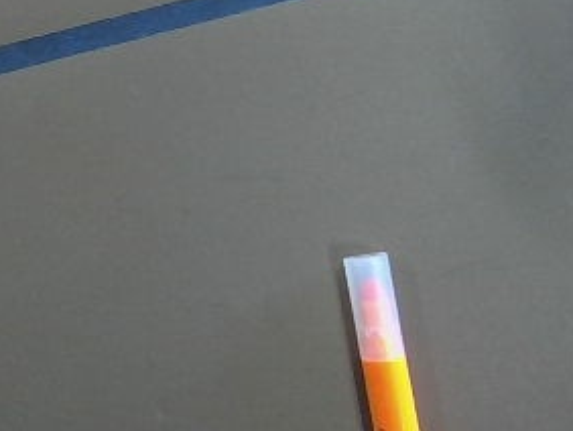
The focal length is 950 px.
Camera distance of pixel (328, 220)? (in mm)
346 mm
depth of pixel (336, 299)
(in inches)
13.7 in
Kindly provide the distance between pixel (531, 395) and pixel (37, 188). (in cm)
19.1 cm
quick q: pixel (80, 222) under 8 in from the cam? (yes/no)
No
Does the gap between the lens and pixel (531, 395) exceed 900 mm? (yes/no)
No
